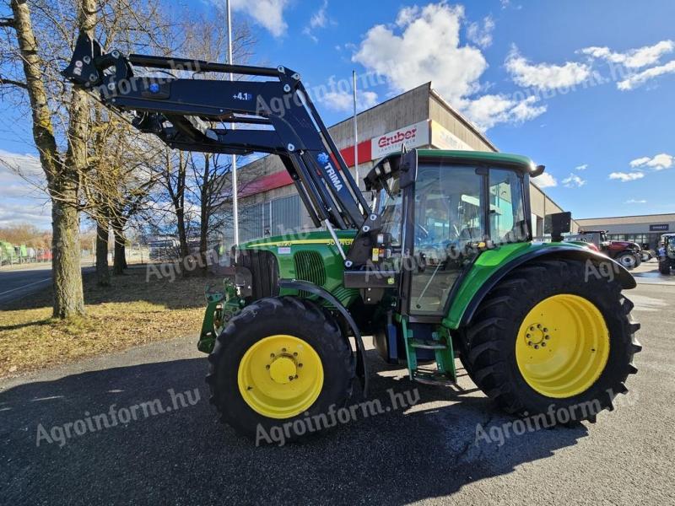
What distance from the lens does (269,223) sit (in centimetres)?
2066

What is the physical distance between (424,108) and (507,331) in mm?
10949

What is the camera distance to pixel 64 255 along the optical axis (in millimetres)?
6223

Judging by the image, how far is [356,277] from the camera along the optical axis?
295 cm

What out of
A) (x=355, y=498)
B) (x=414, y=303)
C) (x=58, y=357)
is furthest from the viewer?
(x=58, y=357)

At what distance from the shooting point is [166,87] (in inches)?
113

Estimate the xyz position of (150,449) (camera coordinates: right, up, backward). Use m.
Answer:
(-1.49, -1.57, -2.56)

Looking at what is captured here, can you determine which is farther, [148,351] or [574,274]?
[148,351]

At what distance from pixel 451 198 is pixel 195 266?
15.1m

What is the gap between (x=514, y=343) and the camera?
276cm

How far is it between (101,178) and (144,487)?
6.21 meters

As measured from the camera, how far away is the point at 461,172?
122 inches

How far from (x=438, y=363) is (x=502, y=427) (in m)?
0.75

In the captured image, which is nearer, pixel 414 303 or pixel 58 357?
pixel 414 303

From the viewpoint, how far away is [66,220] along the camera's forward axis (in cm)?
619

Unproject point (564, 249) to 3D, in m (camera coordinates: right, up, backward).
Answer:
(2.06, 0.03, -2.92)

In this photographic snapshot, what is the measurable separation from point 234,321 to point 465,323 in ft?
6.30

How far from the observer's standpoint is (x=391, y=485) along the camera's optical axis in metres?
2.14

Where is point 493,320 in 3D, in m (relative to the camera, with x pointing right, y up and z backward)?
(1.32, -0.58, -2.74)

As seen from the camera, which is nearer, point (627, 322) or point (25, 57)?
point (627, 322)

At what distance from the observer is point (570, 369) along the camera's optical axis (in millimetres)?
3033

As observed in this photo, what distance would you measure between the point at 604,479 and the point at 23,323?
9.33 metres

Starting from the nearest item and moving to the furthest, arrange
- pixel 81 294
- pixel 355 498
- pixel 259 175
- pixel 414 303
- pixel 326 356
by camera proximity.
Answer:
1. pixel 355 498
2. pixel 326 356
3. pixel 414 303
4. pixel 81 294
5. pixel 259 175
